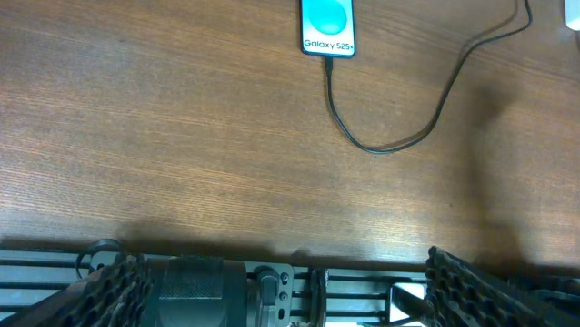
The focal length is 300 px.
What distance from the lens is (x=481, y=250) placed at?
1.390ft

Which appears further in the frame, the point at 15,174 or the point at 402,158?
the point at 402,158

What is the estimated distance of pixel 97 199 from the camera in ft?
1.020

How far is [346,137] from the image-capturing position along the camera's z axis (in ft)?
1.283

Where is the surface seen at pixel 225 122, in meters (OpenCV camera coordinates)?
(-0.078, -0.049, 0.353)

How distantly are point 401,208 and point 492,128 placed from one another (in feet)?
0.682

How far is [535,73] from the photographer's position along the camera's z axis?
1.618ft

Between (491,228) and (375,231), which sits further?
(491,228)

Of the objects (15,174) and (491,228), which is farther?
(491,228)

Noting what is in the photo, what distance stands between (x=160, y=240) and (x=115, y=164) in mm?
96

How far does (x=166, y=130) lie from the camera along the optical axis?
1.103 feet

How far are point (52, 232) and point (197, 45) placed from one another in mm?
255

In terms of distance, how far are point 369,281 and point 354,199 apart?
0.101 metres

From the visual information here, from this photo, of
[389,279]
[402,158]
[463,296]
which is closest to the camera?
[463,296]

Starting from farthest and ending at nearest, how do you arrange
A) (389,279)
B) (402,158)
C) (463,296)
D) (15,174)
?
(402,158), (389,279), (15,174), (463,296)

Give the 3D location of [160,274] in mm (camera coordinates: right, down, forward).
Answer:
(-79, 68, 179)

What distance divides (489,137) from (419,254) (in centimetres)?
21.8

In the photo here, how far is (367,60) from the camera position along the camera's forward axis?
41.3 cm

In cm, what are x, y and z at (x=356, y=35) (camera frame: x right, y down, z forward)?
(9.4, -17.9, 41.3)

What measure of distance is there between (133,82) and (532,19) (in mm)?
642

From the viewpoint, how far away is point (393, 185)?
40.0 centimetres

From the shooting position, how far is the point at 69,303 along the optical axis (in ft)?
0.205

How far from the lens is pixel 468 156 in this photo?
438 millimetres
